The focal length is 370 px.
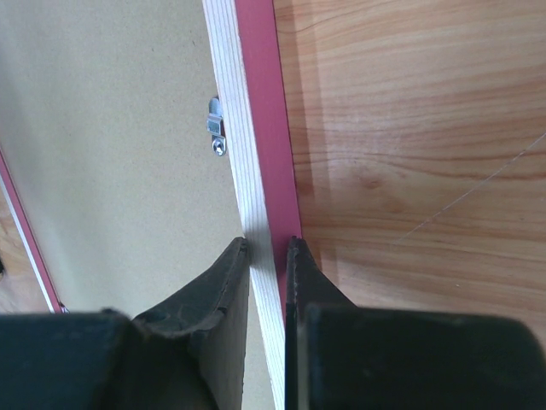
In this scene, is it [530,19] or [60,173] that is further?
[60,173]

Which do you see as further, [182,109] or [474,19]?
[182,109]

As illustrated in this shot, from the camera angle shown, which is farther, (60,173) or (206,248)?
(60,173)

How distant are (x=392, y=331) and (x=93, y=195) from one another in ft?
0.881

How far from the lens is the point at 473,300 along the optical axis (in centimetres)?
11.6

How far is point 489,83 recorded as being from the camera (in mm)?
93

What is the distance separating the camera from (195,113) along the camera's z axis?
16.1 cm

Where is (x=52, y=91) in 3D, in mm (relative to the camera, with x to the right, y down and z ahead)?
(-149, -76, 247)

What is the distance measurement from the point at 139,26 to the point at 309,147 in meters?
0.099

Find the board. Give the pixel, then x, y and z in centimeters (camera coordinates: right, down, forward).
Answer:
(91, 128), at (-11.3, -4.8, 22.9)

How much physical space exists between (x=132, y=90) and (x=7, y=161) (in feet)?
0.852

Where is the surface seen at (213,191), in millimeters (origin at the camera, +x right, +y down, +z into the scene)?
(-28, -6, 172)

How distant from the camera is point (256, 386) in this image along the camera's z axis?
20.5cm

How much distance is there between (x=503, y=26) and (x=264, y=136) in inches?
2.98

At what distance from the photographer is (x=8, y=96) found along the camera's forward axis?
0.301 meters

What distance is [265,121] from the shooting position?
0.426 feet

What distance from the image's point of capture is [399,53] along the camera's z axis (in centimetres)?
10.4

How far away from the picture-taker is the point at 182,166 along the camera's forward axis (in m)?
0.181
